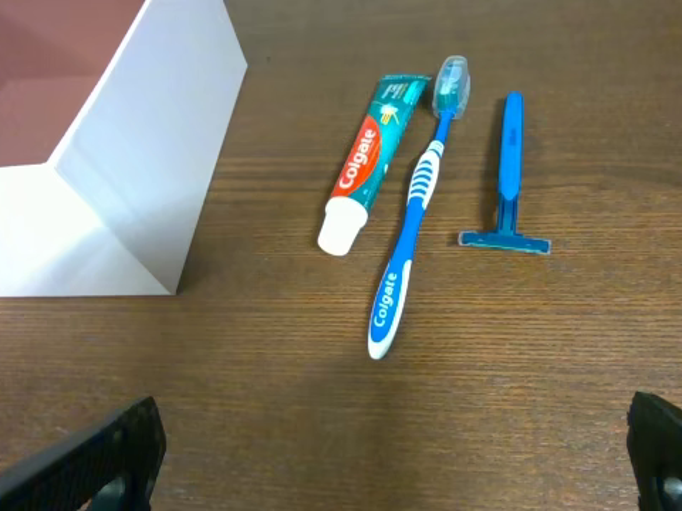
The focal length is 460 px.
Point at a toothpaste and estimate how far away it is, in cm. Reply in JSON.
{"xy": [402, 87], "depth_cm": 28.7}
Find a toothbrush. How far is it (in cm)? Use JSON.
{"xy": [452, 83], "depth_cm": 27.0}
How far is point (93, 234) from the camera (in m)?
0.186
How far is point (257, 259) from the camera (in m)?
0.240
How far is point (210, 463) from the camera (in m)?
0.186
